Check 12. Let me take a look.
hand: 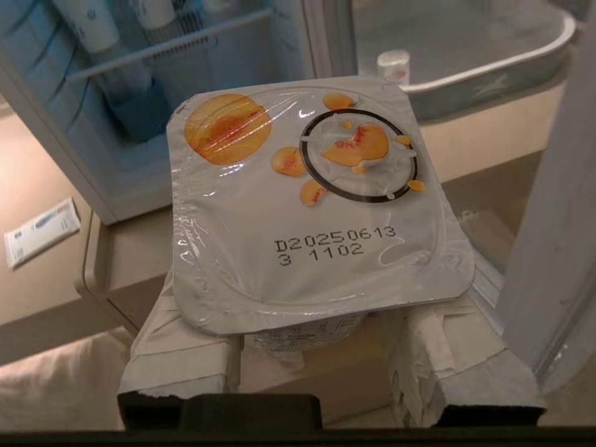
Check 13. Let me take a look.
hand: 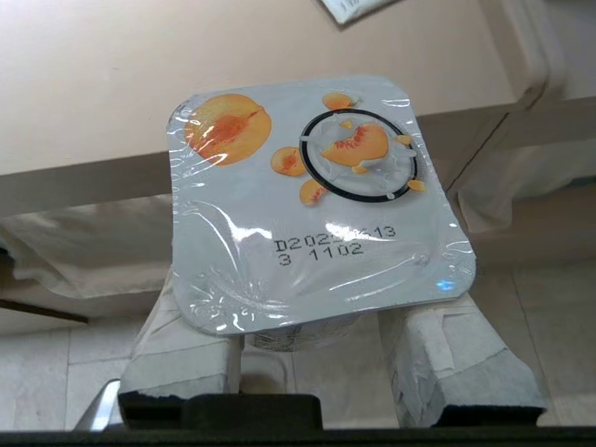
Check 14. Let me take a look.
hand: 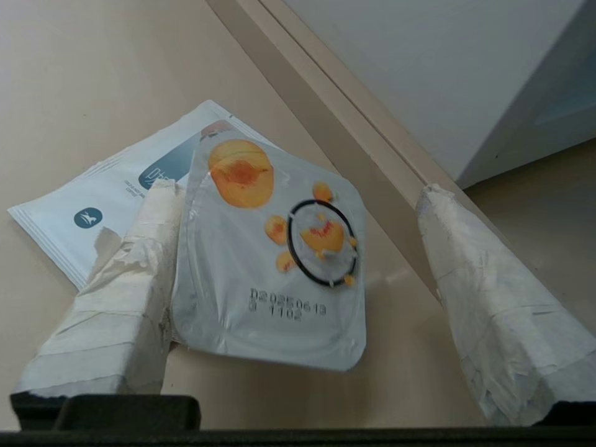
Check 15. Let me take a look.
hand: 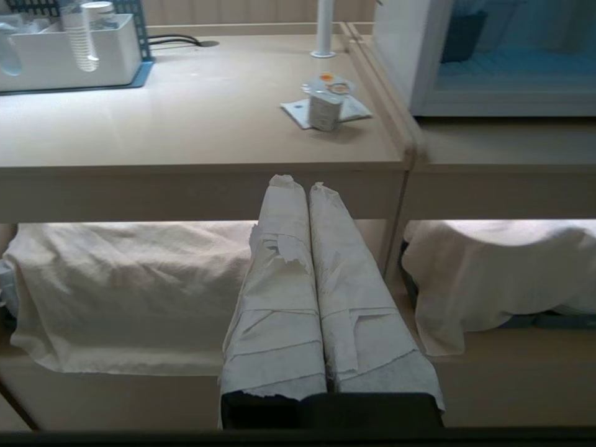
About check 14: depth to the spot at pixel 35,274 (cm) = 17
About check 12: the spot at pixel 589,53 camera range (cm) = 17
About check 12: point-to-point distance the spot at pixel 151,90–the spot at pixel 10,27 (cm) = 21
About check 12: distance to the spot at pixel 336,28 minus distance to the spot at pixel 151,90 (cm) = -21
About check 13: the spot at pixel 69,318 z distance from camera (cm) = 100
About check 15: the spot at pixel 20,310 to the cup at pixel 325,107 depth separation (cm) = 24
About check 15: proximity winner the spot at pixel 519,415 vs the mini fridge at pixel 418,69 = mini fridge at pixel 418,69
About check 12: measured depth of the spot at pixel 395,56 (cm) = 66
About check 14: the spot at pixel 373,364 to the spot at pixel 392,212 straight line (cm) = 7
